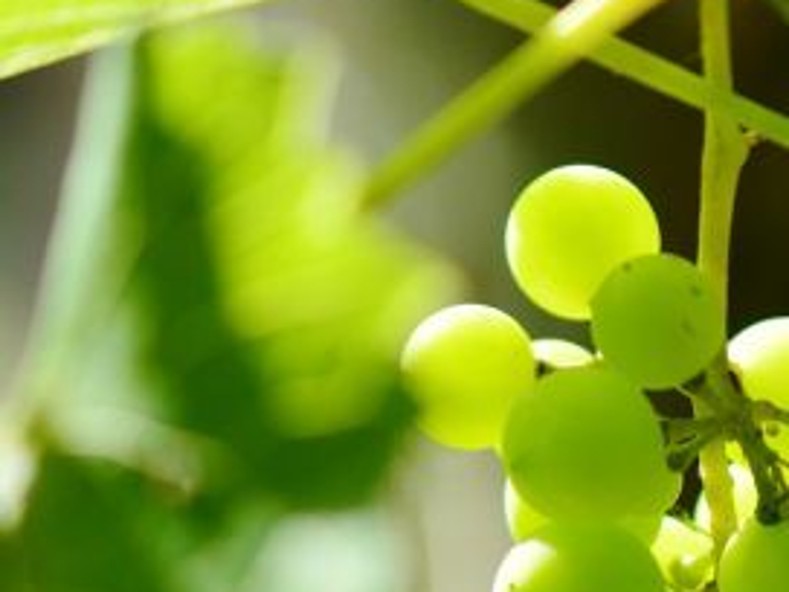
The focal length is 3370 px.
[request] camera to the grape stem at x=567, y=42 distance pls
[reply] approximately 304 mm
